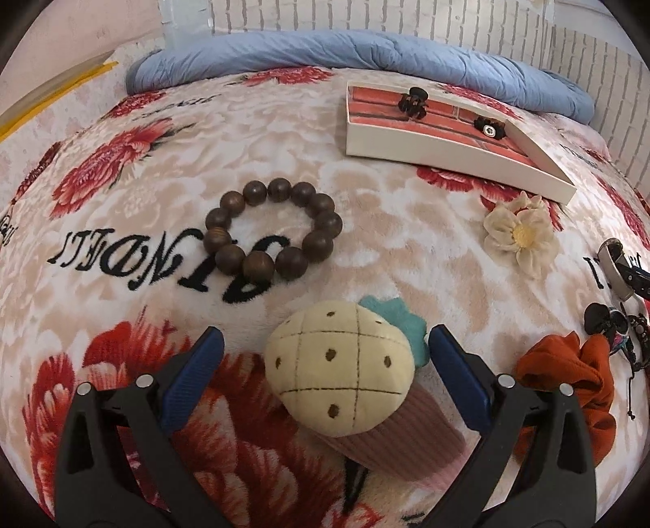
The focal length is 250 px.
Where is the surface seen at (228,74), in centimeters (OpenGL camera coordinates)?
(-31.8, 60.8, -62.1)

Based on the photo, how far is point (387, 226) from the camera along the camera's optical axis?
0.18 metres

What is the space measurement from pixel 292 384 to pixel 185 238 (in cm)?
13.4

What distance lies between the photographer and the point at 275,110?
1.070 ft

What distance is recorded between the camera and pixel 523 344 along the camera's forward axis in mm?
115

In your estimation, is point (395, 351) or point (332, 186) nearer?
point (395, 351)

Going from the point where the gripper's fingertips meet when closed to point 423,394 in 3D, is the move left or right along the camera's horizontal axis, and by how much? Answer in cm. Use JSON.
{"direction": "right", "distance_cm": 4.1}

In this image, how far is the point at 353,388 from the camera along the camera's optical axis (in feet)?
0.23

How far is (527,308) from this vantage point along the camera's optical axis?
0.13m

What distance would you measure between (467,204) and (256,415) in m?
0.23

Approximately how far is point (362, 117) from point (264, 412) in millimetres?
347

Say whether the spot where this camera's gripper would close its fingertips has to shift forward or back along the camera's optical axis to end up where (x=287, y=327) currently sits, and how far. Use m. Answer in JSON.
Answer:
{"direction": "back", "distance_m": 0.035}

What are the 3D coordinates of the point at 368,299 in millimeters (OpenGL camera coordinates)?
(23, -21, -129)

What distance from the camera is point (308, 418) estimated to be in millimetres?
70

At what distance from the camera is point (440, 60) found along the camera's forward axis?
573 mm

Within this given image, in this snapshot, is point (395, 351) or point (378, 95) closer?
point (395, 351)

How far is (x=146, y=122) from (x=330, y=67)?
0.58 m

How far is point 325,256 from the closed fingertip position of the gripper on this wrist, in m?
0.04

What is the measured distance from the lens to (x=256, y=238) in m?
0.17

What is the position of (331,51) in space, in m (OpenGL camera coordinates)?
(0.019, 0.649, -0.588)

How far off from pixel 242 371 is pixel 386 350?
0.230 feet

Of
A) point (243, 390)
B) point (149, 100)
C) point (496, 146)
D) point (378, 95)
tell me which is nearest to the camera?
point (243, 390)

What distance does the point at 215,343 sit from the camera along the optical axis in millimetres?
99

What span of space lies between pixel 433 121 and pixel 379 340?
38.1 cm

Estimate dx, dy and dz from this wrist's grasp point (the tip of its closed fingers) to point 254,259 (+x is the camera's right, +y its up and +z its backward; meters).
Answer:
(-0.040, 0.034, -0.009)

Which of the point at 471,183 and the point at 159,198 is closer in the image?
the point at 159,198

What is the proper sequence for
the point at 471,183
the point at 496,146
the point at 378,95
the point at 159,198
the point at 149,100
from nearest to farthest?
the point at 159,198 → the point at 471,183 → the point at 496,146 → the point at 378,95 → the point at 149,100
